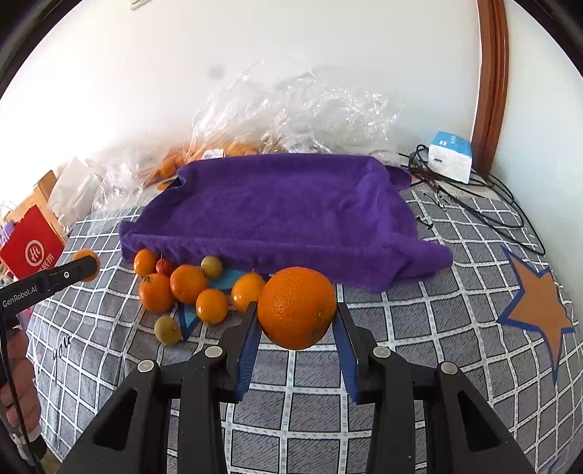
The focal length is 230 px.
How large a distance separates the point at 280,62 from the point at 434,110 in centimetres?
36.3

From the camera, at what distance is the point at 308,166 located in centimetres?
36.0

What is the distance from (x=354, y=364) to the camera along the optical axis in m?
0.069

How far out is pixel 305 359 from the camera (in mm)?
167

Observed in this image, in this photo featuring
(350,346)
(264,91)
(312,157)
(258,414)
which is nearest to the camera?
(350,346)

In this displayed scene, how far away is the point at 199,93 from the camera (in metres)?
0.428

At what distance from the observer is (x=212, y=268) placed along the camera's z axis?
9.04 inches

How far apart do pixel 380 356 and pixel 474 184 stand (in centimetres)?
44.7

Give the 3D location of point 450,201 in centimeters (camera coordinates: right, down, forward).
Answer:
(25.3, -6.1, 30.1)

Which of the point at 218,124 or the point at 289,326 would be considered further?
the point at 218,124

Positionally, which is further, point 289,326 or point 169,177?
point 169,177

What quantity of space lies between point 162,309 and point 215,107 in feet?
1.335

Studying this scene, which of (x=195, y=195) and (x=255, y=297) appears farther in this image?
(x=195, y=195)

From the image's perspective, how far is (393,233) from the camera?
0.210 meters

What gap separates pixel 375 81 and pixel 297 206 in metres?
0.351

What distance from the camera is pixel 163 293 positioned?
20.2cm

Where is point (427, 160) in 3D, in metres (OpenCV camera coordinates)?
(0.282, -0.164, 0.403)

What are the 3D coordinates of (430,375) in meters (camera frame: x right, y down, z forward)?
(0.050, 0.049, 0.060)

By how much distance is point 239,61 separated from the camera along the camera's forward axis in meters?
0.380

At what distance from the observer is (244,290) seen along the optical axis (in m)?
0.196

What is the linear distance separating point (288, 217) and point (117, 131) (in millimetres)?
607

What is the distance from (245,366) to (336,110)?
43.2 centimetres

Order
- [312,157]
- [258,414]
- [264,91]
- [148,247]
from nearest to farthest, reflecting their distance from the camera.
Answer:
[258,414]
[148,247]
[312,157]
[264,91]
